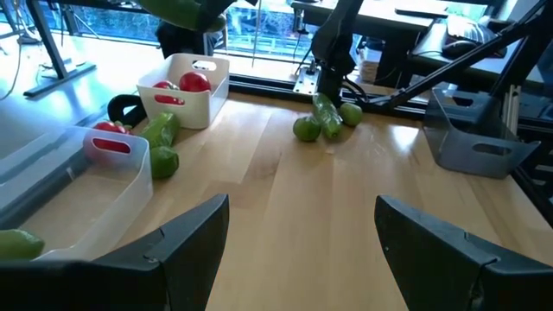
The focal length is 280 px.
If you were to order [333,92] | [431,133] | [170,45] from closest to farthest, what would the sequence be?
[431,133], [333,92], [170,45]

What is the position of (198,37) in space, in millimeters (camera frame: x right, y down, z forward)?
(-645, -964, 2222)

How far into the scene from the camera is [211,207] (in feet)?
0.291

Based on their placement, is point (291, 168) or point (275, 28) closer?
point (291, 168)

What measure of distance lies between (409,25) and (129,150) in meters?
0.839

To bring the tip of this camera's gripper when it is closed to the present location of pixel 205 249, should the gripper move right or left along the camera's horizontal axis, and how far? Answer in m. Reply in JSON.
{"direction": "left", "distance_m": 0.031}

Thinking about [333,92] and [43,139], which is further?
[333,92]

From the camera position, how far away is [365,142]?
0.559 metres

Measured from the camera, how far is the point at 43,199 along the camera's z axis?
36.9 centimetres

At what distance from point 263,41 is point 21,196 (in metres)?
3.262

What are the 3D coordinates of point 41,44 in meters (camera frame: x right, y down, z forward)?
(-2.672, -1.277, 3.106)

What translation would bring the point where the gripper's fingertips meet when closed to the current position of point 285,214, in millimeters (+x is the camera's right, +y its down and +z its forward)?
(-1, 60, 285)

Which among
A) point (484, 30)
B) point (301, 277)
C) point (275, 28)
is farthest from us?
point (275, 28)

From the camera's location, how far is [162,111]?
0.526 metres

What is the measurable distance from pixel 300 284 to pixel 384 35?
828 millimetres

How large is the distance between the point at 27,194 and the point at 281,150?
369mm

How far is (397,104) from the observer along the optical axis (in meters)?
0.643

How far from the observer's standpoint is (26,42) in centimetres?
313.3

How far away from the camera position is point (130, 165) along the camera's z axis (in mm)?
403

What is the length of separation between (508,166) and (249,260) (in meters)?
0.466

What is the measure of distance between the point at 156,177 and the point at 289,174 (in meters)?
0.206

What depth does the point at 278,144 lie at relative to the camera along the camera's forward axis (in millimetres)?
529

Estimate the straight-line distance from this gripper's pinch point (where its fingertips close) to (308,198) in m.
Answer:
0.320

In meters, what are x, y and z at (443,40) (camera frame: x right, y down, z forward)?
(0.583, -0.419, 0.982)

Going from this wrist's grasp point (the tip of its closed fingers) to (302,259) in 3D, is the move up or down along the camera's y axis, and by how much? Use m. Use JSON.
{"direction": "down", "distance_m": 0.105}

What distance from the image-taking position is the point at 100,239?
0.304 metres

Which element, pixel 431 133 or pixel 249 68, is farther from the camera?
pixel 249 68
